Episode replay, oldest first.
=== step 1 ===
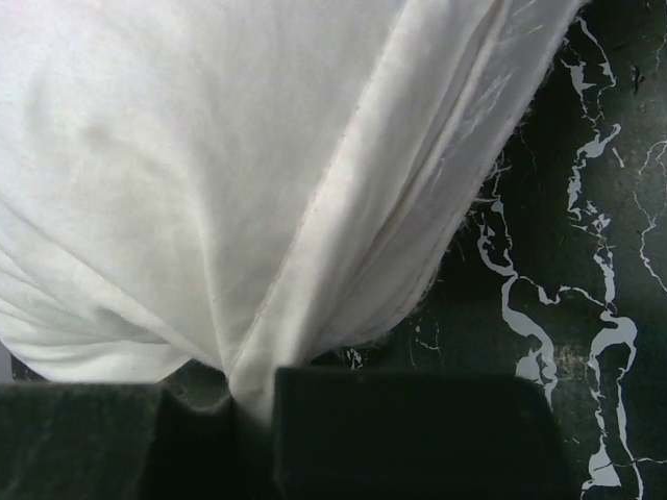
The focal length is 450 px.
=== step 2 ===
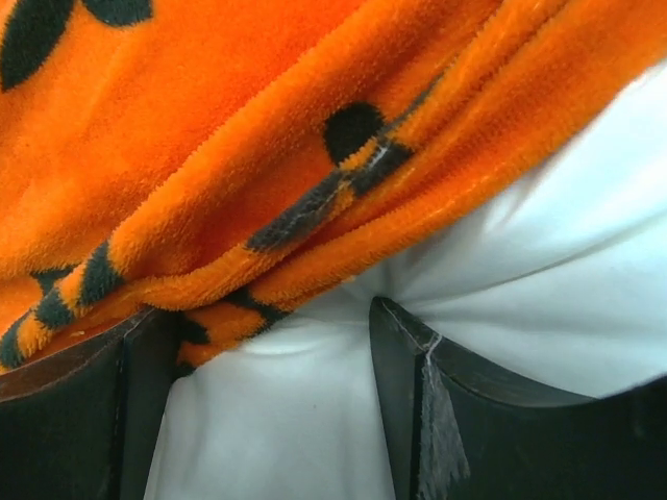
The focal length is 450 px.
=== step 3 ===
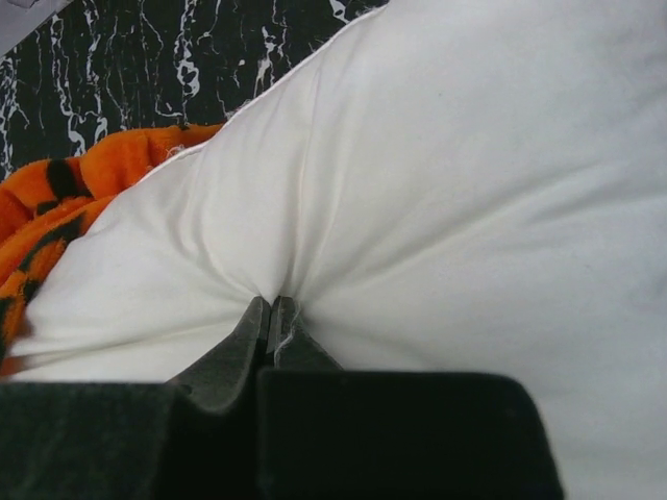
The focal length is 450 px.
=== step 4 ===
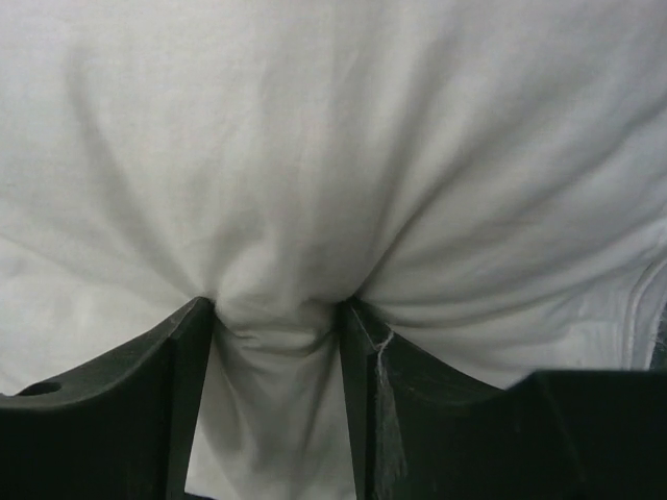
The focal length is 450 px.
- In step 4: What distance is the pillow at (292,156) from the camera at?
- About 4.5 in
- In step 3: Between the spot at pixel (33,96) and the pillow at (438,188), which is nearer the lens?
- The pillow at (438,188)
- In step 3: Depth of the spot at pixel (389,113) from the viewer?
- About 6.4 in
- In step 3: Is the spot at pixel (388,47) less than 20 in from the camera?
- Yes
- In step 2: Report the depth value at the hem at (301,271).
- About 4.6 in
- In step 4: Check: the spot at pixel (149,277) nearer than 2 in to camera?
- No
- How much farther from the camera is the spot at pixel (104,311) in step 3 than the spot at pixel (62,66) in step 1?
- 3.0 in
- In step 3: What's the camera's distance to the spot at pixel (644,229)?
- About 5.5 in
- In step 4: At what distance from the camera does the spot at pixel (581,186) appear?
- About 4.6 in
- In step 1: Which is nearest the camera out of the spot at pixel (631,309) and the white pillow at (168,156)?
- The white pillow at (168,156)
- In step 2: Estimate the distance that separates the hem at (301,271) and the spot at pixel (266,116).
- About 1.6 in
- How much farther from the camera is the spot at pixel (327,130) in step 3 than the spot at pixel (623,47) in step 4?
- 2.5 in
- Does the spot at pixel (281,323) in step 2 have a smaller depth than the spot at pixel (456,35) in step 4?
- No
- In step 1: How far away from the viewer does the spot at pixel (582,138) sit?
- About 10.1 in
